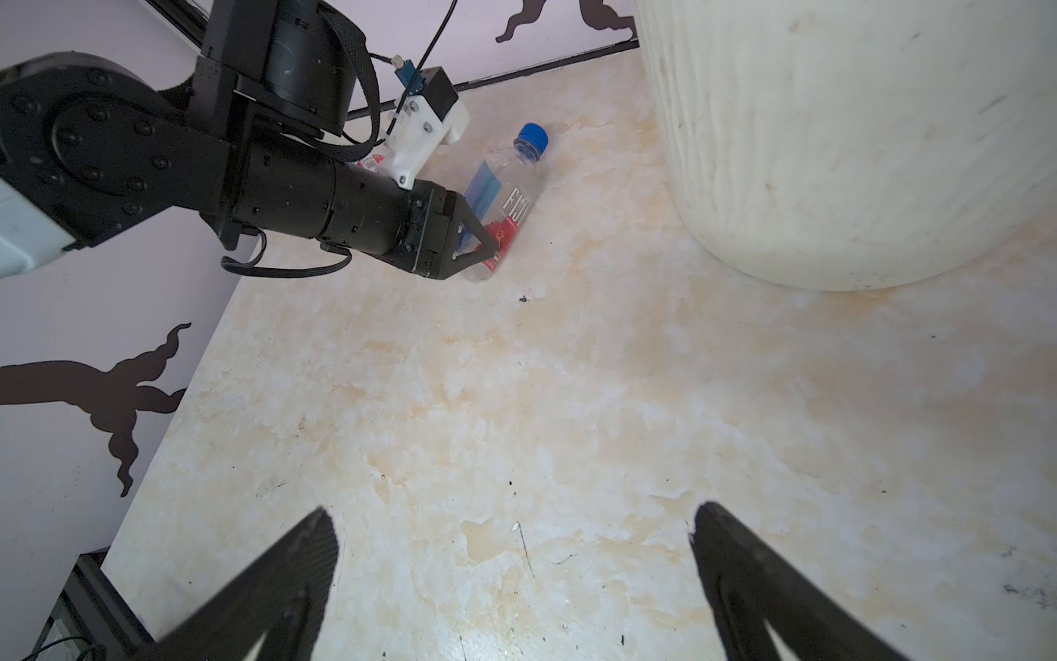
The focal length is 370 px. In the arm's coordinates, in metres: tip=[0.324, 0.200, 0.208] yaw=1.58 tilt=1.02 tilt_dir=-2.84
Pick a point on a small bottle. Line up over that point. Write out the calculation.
Small bottle: at (501, 194)
Where the gripper would land: (641, 529)
Error right in the picture: about -0.090 m
Error up in the picture: about 0.283 m
Picture right, in the arm's axes = (cos(yaw), sin(yaw)) = (cos(1.58), sin(1.58)) = (-0.009, 1.000)
Picture up, in the arm's axes = (-sin(yaw), cos(yaw)) = (-1.000, -0.009)
Move = error right * picture right + error up * picture up = -0.090 * (-0.009, 1.000) + 0.283 * (-1.000, -0.009) = (-0.282, -0.093) m
Goal = tip + move = (0.324, 0.200) + (-0.282, -0.093) = (0.042, 0.107) m
Distance to move = sqrt((-0.282)^2 + (-0.093)^2) = 0.297 m
Already lined up (within 0.02 m)? 0.297 >= 0.02, so no
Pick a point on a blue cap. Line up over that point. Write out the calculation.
Blue cap: at (530, 139)
Where the gripper would land: (641, 529)
Error right in the picture: about -0.053 m
Error up in the picture: about 0.334 m
Picture right, in the arm's axes = (cos(yaw), sin(yaw)) = (cos(1.58), sin(1.58)) = (-0.009, 1.000)
Picture up, in the arm's axes = (-sin(yaw), cos(yaw)) = (-1.000, -0.009)
Move = error right * picture right + error up * picture up = -0.053 * (-0.009, 1.000) + 0.334 * (-1.000, -0.009) = (-0.334, -0.056) m
Goal = tip + move = (0.324, 0.200) + (-0.334, -0.056) = (-0.010, 0.144) m
Distance to move = sqrt((-0.334)^2 + (-0.056)^2) = 0.339 m
Already lined up (within 0.02 m)? 0.339 >= 0.02, so no
